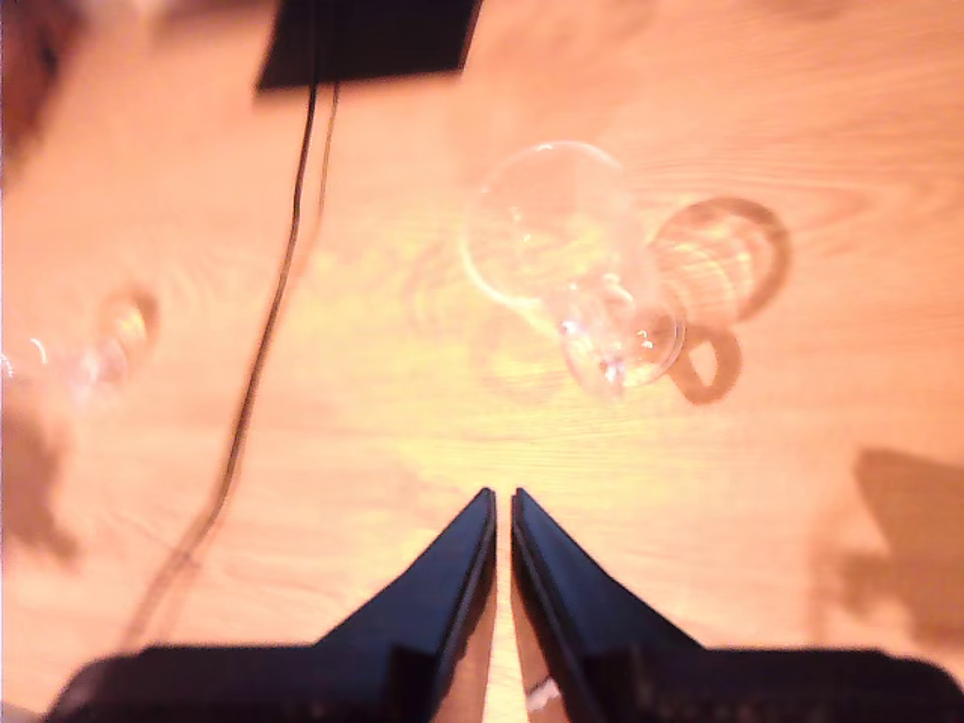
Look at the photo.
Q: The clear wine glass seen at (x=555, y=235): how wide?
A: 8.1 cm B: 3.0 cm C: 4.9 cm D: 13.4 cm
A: A: 8.1 cm
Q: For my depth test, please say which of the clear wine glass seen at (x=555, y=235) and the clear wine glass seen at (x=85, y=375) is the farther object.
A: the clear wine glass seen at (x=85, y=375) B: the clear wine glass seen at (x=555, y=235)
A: A: the clear wine glass seen at (x=85, y=375)
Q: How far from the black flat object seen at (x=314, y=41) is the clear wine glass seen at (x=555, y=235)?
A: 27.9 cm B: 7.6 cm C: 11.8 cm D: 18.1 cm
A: A: 27.9 cm
